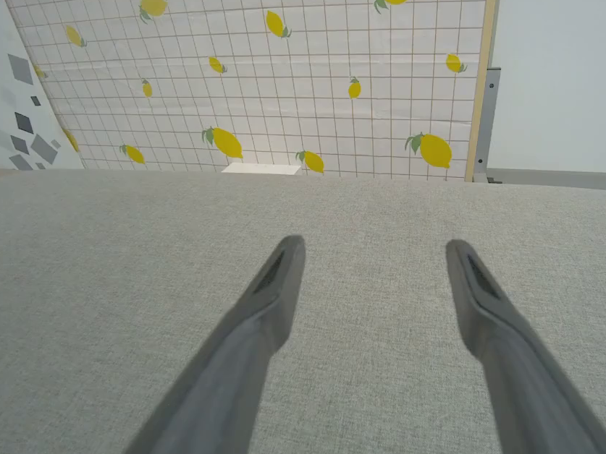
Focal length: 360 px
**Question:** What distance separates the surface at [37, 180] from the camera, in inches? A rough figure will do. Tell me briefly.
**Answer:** The camera is separated from the surface at [37, 180] by 23 in.

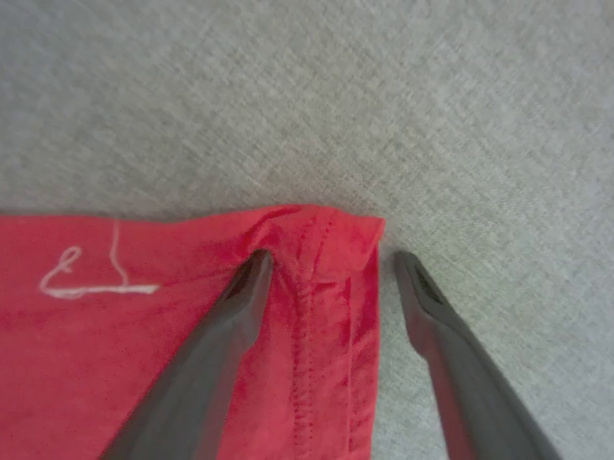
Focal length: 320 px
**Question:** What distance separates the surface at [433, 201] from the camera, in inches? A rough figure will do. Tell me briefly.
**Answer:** The camera is separated from the surface at [433, 201] by 4 in.

